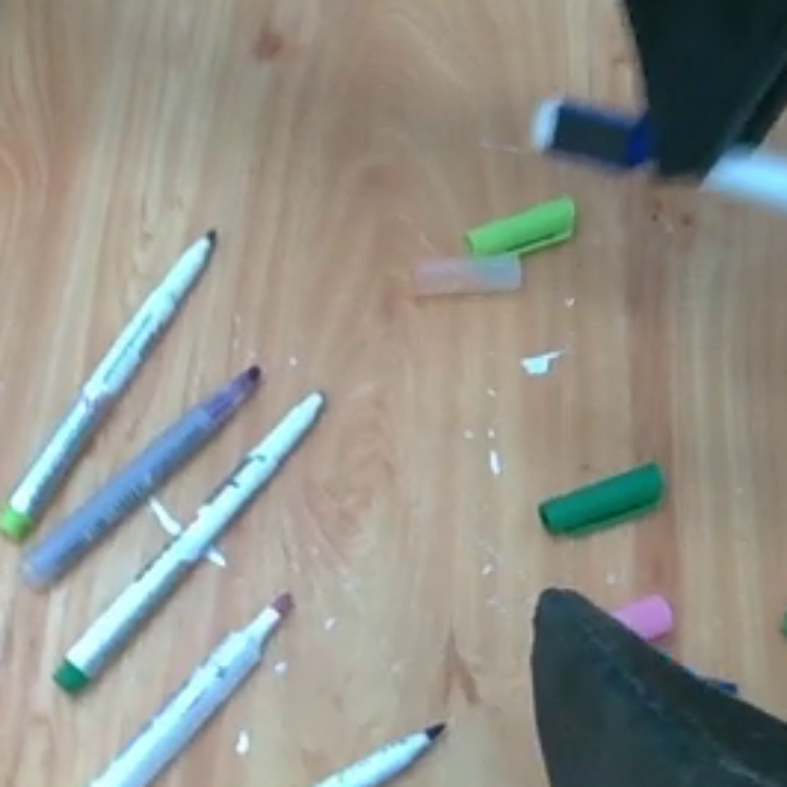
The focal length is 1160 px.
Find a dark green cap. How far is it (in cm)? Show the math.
Location: (622, 498)
Edge pixels: (542, 524), (663, 484)
Apparent size = √((663 - 542)² + (524 - 484)²) = 127 px
Real size ≈ 4.2 cm
Depth = focal length × real size / apparent size = 1160 × 4.2 / 127 = 38.4 cm
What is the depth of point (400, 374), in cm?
40.5
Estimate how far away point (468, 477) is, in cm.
39.0
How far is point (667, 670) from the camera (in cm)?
11.4
